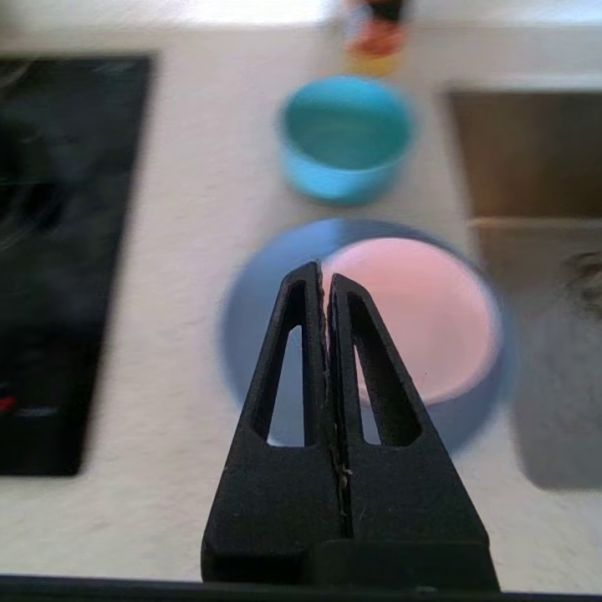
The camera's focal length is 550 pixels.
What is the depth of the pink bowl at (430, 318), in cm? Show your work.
Physical size ~ 12.2 cm
Endpoints: (356, 243), (486, 374)
Size in pixels = sqrt((486 - 356)**2 + (374 - 243)**2) = 185 px
Depth = focal length * physical size / size in pixels = 550 * 12.2 / 185 = 36.3 cm
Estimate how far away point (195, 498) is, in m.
0.349
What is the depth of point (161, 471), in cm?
35.7
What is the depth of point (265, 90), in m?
0.540
